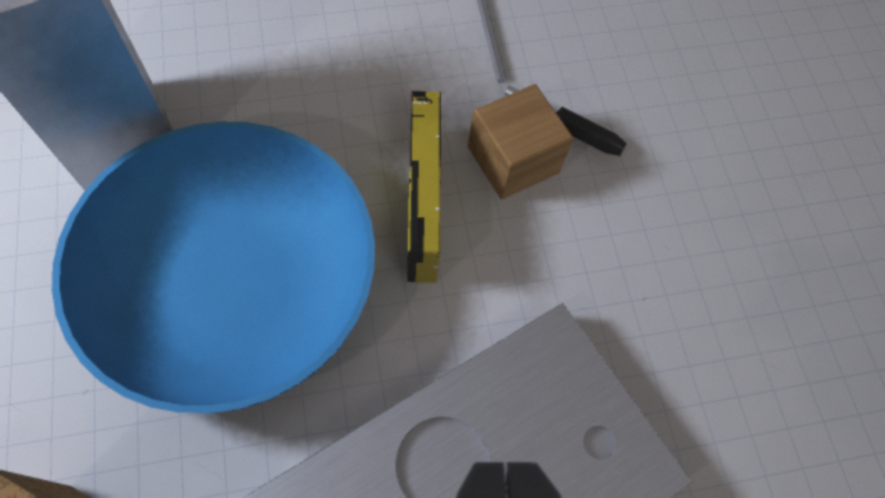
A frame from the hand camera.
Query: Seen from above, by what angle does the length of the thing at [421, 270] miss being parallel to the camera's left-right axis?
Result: 90 deg
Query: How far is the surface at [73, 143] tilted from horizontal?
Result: 90 deg
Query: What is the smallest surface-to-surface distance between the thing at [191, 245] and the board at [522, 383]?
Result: 1.0 inches
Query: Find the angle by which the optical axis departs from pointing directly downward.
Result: 24 deg
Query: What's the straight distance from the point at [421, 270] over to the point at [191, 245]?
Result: 4.2 inches
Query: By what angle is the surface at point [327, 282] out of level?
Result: 30 deg
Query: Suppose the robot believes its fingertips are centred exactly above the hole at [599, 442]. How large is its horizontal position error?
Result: 2.6 inches
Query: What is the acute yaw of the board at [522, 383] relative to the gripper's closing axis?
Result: 33 deg
